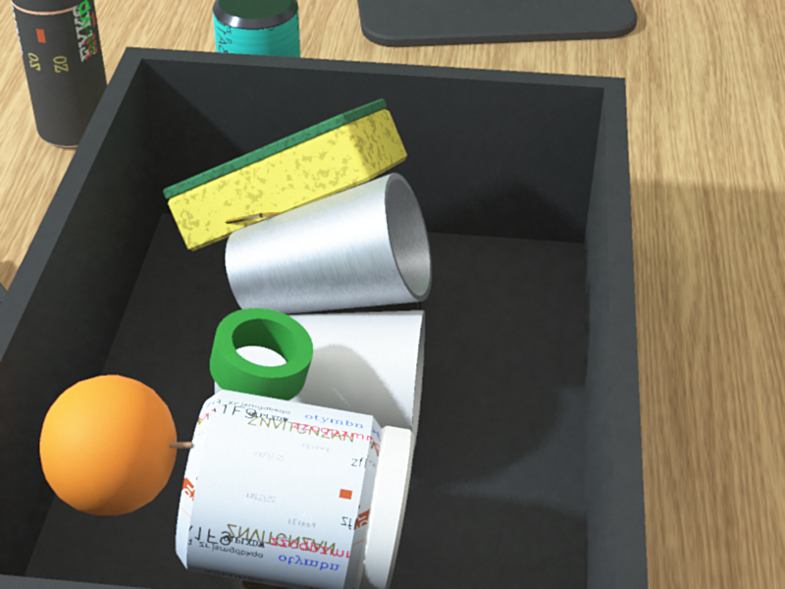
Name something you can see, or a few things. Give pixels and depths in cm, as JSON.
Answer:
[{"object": "jar", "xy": [293, 495], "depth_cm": 57.0}]

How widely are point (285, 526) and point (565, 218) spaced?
35.0 centimetres

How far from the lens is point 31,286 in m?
0.65

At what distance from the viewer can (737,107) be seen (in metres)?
0.98

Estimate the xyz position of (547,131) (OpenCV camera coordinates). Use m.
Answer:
(0.093, -0.098, 0.806)

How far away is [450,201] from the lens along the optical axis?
84.9cm

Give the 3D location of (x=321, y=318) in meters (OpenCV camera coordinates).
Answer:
(-0.037, 0.013, 0.700)

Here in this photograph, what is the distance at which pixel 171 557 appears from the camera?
671 mm

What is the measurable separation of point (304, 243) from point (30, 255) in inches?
5.33

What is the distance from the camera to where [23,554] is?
2.159ft

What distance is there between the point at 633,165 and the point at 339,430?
1.367ft

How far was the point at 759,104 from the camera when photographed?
987 mm

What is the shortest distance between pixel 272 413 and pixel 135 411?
61mm

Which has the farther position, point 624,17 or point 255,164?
point 624,17

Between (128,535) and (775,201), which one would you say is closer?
(128,535)

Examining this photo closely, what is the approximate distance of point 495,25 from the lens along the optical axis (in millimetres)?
1050

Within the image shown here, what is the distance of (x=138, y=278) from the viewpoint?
2.725ft

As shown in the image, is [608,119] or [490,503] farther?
[608,119]
